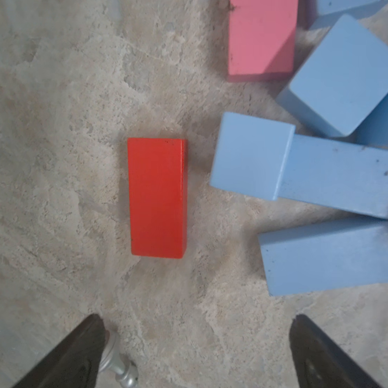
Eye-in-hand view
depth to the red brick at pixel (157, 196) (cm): 12.1
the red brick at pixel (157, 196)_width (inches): 1.2
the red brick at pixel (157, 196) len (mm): 58
